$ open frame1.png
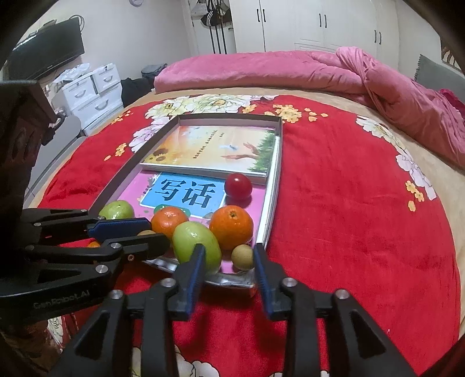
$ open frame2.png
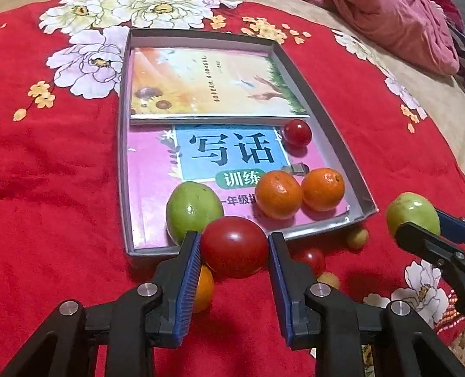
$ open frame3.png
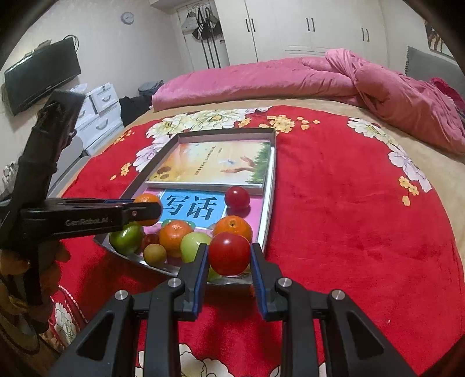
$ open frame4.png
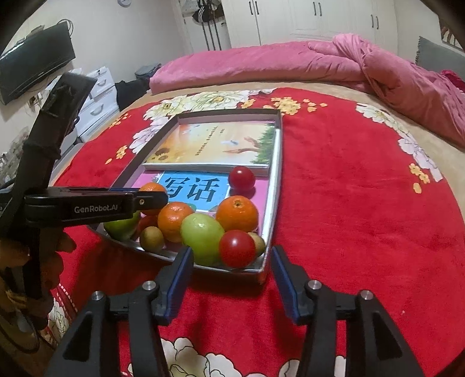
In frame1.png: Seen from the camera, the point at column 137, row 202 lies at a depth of 228 millimetres.
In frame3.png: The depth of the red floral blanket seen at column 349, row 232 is 175 millimetres.
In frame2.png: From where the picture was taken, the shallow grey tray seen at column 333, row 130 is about 286 millimetres away.
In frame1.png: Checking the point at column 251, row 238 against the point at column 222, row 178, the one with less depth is the point at column 251, row 238.
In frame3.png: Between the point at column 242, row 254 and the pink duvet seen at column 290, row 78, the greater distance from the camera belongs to the pink duvet seen at column 290, row 78.
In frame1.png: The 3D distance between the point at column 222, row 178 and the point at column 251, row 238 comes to 107 millimetres.
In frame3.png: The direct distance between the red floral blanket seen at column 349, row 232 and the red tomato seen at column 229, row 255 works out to 157 millimetres.
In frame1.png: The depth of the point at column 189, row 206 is 212 millimetres.
